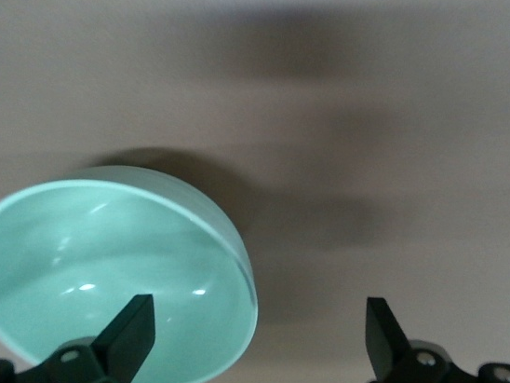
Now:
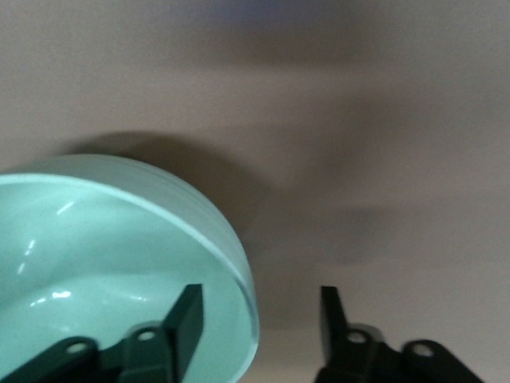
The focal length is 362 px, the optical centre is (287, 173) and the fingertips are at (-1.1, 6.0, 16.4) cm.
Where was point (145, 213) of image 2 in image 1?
[160, 209]
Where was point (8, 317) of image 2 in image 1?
[41, 305]
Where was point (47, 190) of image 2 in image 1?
[81, 195]
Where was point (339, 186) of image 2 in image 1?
[332, 188]
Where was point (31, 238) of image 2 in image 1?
[66, 234]
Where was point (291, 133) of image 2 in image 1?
[289, 145]
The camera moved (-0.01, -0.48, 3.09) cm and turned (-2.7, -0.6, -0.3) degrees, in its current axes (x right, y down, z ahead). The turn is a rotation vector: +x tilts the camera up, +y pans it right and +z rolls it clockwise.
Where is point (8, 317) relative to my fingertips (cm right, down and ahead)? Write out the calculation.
In image 1: (41, 305)
Lens distortion: small
Corrected for the turn = (41, 305) rotated by (2.7, 0.6, 0.3) degrees = (50, 284)
Shift in x = 50 - 8 = 42 px
Pixels from centre = 50 - 287 = -237 px
Depth = (focal length * move right - pixels from centre * move ahead) / shift = (362 * (-0.01) - (-237) * 3.09) / 42 = (-3.62 - (-732.33)) / 42 = 728.71 / 42 = 17.4 cm
Right of the camera ≈ -13.6 cm
Down from the camera ≈ 6.9 cm
Offset = (right, down, depth) - fingertips = (-13.6, 6.9, 17.4) - (-1.1, 6.0, 16.4) = (-12.5, 0.9, 1.0) cm
Is that point where the fingertips would close? no
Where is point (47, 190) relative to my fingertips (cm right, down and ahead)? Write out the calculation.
In image 1: (81, 195)
Lens distortion: small
Corrected for the turn = (81, 195) rotated by (2.7, 0.6, 0.3) degrees = (86, 177)
Shift in x = 86 - 47 = 39 px
Pixels from centre = 86 - 287 = -201 px
Depth = (focal length * move right - pixels from centre * move ahead) / shift = (362 * (-0.01) - (-201) * 3.09) / 39 = (-3.62 - (-621.09)) / 39 = 617.47 / 39 = 15.8 cm
Right of the camera = (x - centre x) * depth / focal length = (47 - 287) * 15.8 / 362 = -10.5 cm
Down from the camera = (y - centre y) * depth / focal length = (190 - 173) * 15.8 / 362 = 0.7 cm
Offset = (right, down, depth) - fingertips = (-10.5, 0.7, 15.8) - (-1.1, 6.0, 16.4) = (-9.4, -5.3, -0.6) cm
Is that point where the fingertips would close? no
